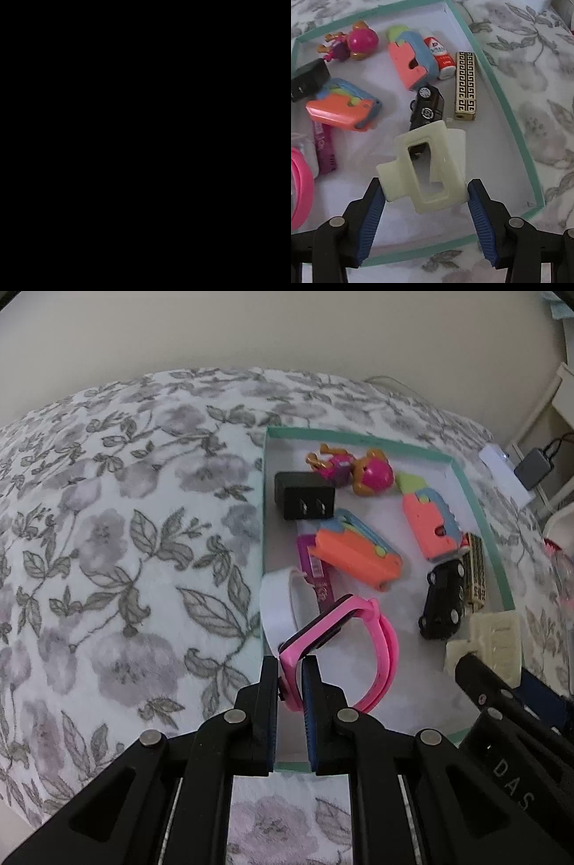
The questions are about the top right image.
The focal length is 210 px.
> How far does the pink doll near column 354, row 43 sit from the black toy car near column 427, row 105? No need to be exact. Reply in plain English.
Close to 5 inches.
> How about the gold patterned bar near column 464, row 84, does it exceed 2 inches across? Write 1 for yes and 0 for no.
0
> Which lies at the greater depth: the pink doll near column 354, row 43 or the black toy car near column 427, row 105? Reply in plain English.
The pink doll is more distant.
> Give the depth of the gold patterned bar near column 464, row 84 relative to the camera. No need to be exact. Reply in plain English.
Maybe 8 inches.
